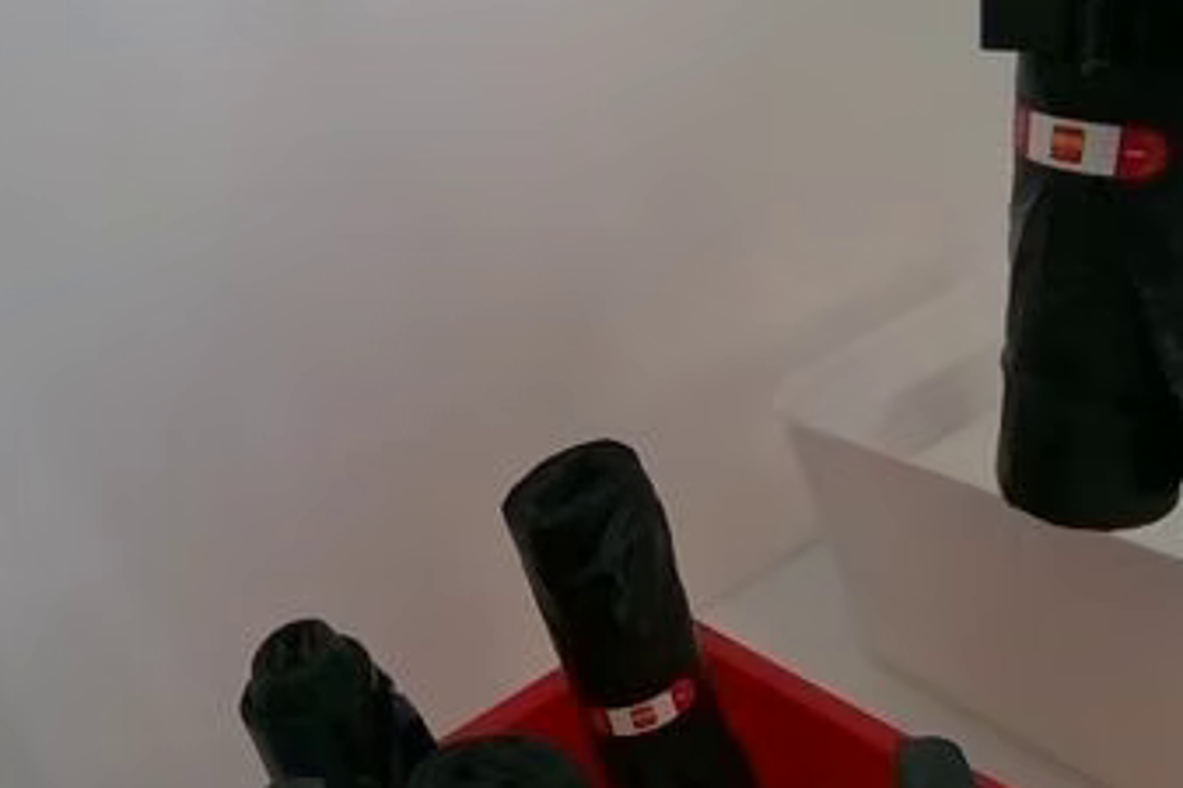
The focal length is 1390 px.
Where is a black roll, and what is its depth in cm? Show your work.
Position in the image: (586, 513)
Edge pixels: (582, 702), (700, 658)
Apparent size = √((700 − 582)² + (702 − 658)²) = 126 px
Real size ≈ 3.9 cm
Distance = focal length × real size / apparent size = 1390 × 3.9 / 126 = 43.0 cm
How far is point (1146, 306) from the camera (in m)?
0.28
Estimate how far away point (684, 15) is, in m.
0.57
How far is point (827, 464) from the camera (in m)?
0.51
